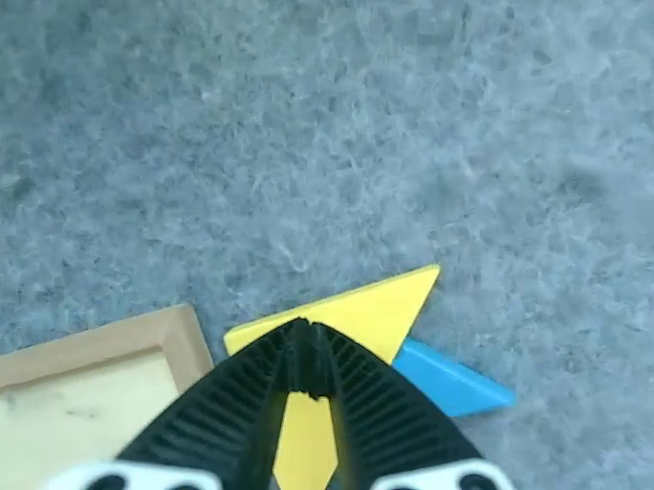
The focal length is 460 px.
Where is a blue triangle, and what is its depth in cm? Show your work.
Position in the image: (460, 390)
Endpoints: (395, 359), (491, 409)
Apparent span = √((491 - 395)² + (409 - 359)²) = 108 px
Actual span ≈ 3.0 cm
Distance from the camera = focal length · actual span / apparent span = 460 · 3.0 / 108 = 12.8 cm
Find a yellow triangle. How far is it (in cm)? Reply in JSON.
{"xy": [375, 313], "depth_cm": 13.4}
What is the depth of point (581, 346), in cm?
13.4
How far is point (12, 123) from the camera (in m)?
0.16
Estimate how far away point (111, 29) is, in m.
0.14
